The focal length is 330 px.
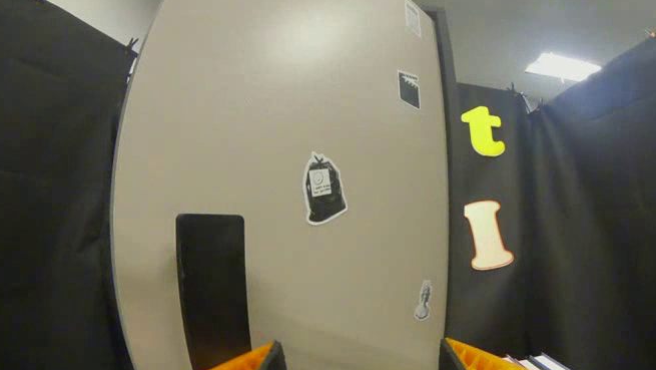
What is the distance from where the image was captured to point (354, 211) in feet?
0.83

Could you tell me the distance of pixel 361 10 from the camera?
28.6 centimetres

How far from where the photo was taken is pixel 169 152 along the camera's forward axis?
15.0 centimetres

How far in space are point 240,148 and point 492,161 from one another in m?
1.26

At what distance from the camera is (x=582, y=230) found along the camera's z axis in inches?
33.97

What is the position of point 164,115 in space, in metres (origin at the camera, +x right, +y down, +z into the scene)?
(-0.086, -0.042, 0.148)

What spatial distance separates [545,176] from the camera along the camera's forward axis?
108.8cm

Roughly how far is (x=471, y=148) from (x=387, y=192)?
43.20 inches

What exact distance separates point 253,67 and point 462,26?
2.90 metres

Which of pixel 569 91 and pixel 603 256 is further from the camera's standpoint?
pixel 569 91

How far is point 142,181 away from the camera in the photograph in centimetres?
13.8

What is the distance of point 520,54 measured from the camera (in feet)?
8.06

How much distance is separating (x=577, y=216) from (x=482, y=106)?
0.70 m

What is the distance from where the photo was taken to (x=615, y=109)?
2.359 ft

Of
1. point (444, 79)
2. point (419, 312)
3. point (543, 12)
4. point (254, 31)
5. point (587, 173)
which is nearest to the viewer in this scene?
point (254, 31)

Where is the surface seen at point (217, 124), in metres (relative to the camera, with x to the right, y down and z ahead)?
(-0.063, -0.039, 0.172)

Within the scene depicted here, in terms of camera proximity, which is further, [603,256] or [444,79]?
[603,256]

